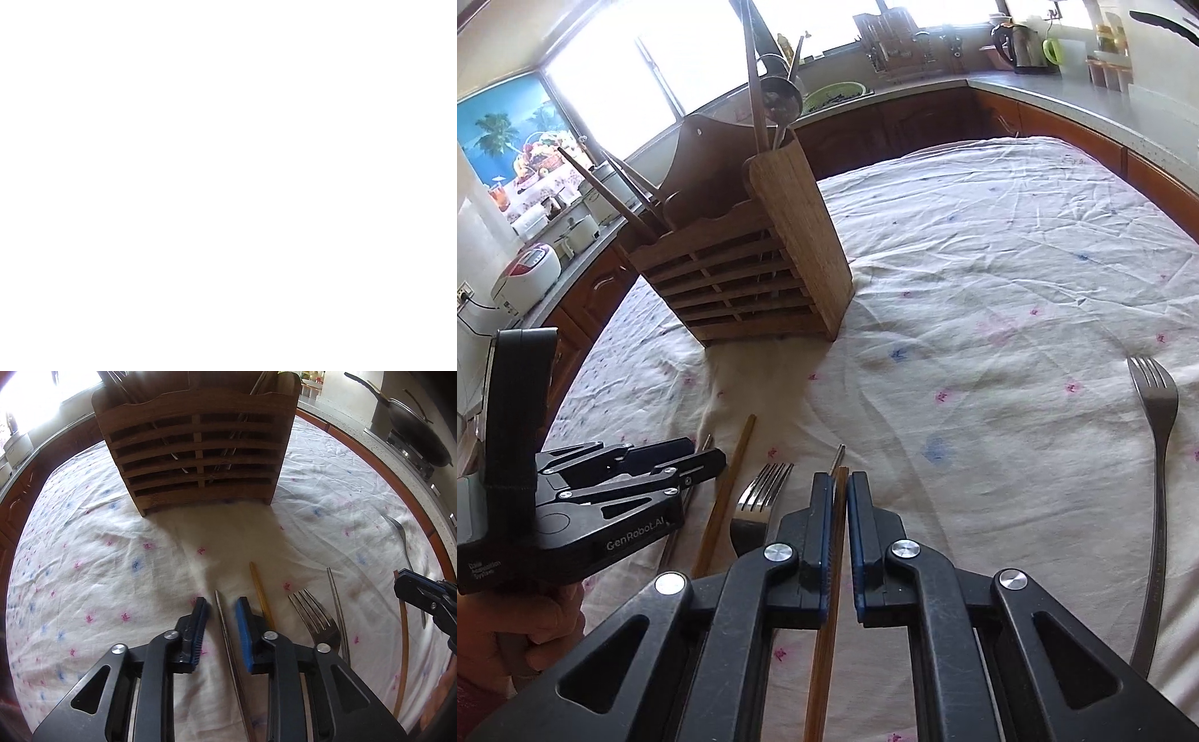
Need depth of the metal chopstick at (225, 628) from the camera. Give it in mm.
About 117 mm

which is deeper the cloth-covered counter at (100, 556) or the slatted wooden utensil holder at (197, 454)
The cloth-covered counter

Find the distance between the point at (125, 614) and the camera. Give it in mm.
About 120 mm

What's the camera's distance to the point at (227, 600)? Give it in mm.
About 127 mm

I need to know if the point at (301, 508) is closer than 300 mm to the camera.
Yes

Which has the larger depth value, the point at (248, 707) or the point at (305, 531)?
The point at (305, 531)

